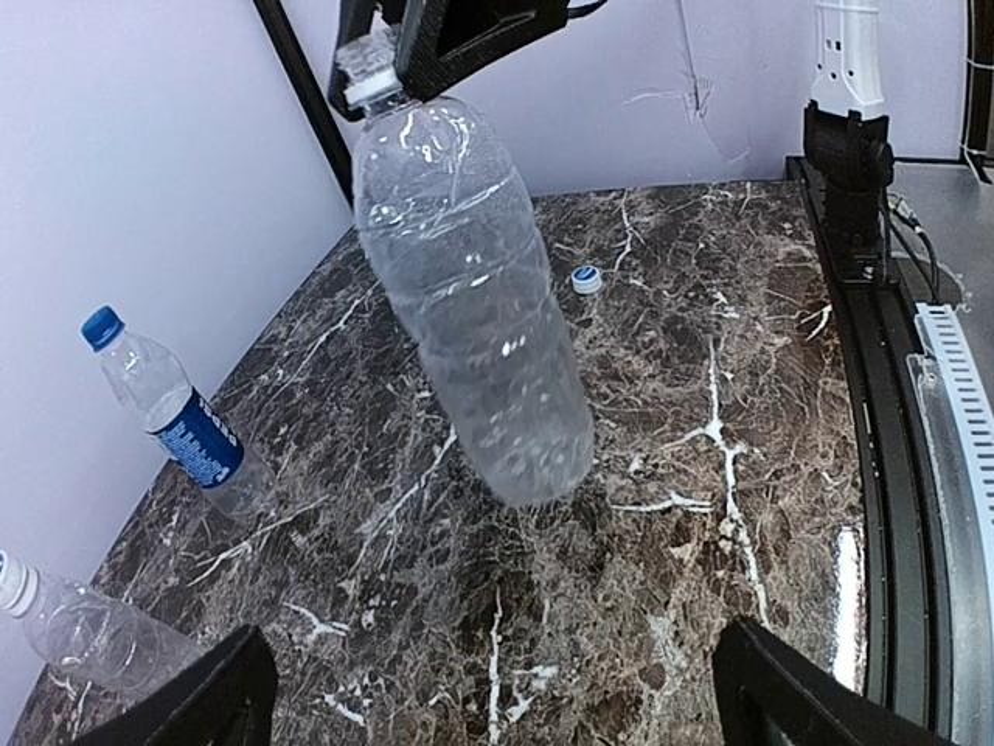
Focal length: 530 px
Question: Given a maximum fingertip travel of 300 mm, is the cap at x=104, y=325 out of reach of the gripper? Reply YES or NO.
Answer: YES

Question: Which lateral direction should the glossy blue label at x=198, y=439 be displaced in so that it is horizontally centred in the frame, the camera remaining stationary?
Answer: right

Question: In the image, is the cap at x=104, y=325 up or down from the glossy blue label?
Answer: up

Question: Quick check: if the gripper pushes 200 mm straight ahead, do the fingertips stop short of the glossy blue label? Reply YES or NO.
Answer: YES

